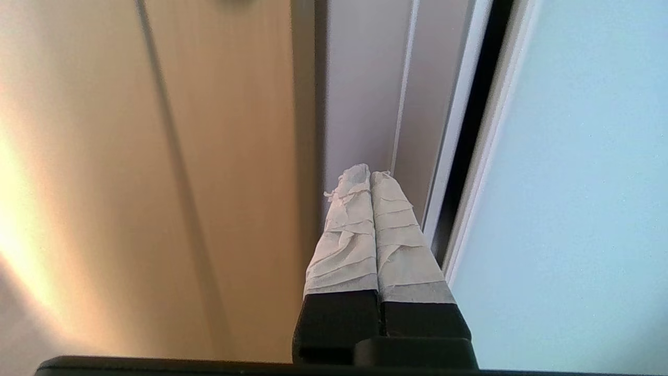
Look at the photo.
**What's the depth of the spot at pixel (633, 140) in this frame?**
32.4 cm.

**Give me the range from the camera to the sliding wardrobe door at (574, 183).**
36.6 cm.

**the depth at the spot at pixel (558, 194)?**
37.9 cm.

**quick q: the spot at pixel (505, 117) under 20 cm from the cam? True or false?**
False.

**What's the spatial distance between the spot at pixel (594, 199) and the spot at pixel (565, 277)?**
11.6 cm.

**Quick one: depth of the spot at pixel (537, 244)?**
41.9 cm.

